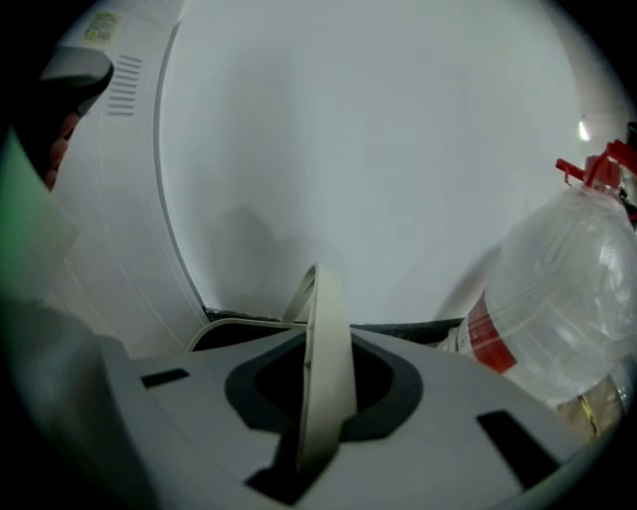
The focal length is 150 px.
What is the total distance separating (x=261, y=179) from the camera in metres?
0.189

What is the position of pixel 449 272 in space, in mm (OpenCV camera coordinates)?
(240, 35, 232)

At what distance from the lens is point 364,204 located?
19.4 cm

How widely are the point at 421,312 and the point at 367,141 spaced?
33.9cm

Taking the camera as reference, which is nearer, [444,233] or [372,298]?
[444,233]

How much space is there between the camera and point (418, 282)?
247mm

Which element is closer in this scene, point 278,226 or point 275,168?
point 275,168

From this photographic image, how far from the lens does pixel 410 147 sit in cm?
15.2

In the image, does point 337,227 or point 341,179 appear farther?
point 337,227

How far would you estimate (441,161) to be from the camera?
0.152m

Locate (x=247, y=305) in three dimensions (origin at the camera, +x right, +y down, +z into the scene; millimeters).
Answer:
(-170, 118, 314)

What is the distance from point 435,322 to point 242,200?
18.85 inches

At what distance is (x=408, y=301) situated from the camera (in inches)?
10.65

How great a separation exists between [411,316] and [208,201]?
1.506 feet

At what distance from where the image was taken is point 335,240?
223 mm

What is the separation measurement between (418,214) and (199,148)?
1.159 ft

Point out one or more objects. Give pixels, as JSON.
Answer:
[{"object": "handle", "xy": [325, 338]}]

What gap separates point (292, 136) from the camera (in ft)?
0.528
